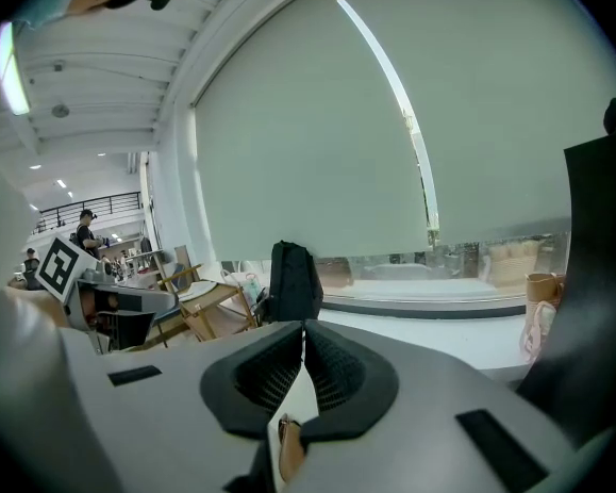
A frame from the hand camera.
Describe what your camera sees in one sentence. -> A fisheye view over a grey surface shows black gripper fingers at the bottom, a tall black bag by a window with pale blinds, wooden furniture and a black-and-white square marker on the left, and people in the background of a bright, high-ceilinged room.
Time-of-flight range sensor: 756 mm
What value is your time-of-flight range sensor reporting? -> My time-of-flight range sensor reads 756 mm.
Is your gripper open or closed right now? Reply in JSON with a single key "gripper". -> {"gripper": "closed"}
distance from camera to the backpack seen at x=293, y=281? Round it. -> approximately 84 cm
